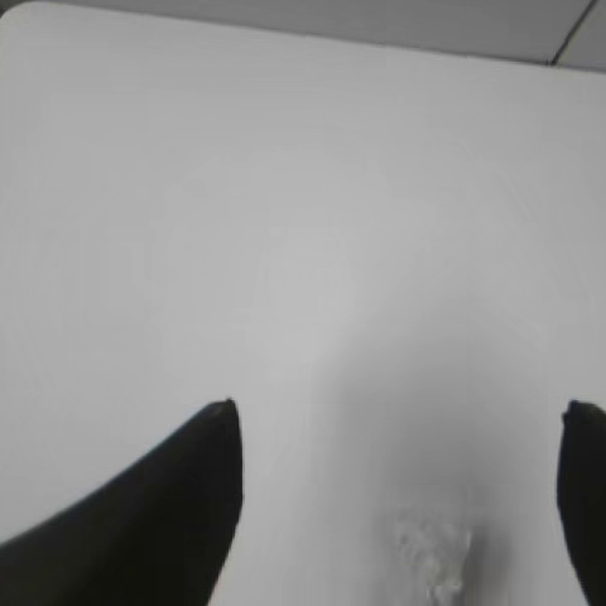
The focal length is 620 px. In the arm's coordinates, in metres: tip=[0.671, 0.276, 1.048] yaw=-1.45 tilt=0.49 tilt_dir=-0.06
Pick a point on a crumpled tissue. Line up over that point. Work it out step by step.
Crumpled tissue: pixel (433, 556)
Going straight down, the gripper lands at: (351, 388)
Error right in the image ≈ 0.047 m
Error up in the image ≈ -0.092 m
Image right, in the arm's axes = (cos(yaw), sin(yaw)) = (cos(-1.45), sin(-1.45)) = (0.121, -0.993)
Image up, in the arm's axes = (-sin(yaw), cos(yaw)) = (0.993, 0.121)
Move = error right × image right + error up × image up = 0.047 × (0.121, -0.993) + (-0.092) × (0.993, 0.121) = (-0.086, -0.058) m
Target = tip + move = (0.671, 0.276) + (-0.086, -0.058) = (0.585, 0.218) m
Distance to move = √((-0.086)² + (-0.058)²) = 0.104 m
Lined up already (within 0.02 m)? 0.104 ≥ 0.02, so no
